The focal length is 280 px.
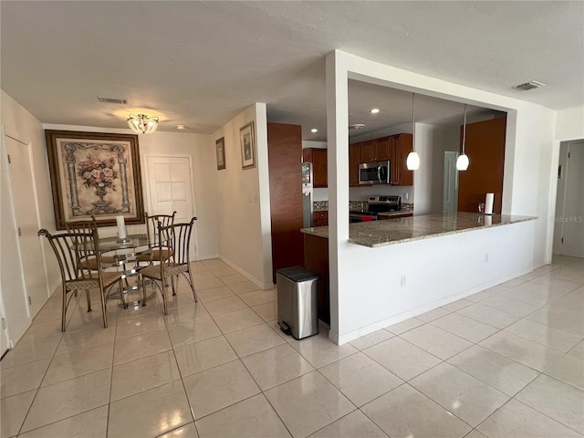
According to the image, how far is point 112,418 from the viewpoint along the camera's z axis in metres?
1.69

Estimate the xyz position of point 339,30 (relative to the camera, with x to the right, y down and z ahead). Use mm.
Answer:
(313, -1231, 1848)

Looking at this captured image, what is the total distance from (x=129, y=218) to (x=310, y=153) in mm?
3529

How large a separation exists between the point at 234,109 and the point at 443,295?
10.9ft

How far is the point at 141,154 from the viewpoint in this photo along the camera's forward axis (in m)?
4.75

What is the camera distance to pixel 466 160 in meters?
3.35

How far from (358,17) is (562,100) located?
3738 mm

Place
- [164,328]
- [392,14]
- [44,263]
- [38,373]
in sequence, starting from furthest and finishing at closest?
[44,263] > [164,328] > [38,373] > [392,14]

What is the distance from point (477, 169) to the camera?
4.23 m

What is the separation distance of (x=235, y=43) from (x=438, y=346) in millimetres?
2802

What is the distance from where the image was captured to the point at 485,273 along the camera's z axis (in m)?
3.54

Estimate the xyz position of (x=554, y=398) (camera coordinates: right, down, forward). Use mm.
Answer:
(1633, 1116, 1760)

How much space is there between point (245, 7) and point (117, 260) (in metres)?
2.99

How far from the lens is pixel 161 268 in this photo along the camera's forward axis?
312cm

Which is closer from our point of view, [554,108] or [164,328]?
[164,328]

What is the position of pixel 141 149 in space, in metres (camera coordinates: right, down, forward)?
(-2.52, -1.17, 4.74)

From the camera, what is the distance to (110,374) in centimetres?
209

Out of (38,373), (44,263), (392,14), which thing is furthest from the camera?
(44,263)

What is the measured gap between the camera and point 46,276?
3.61 meters

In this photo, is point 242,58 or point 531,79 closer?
point 242,58

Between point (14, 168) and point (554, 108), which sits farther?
point (554, 108)

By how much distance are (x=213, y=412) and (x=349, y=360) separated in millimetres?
1042

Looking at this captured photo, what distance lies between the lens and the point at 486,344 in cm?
235
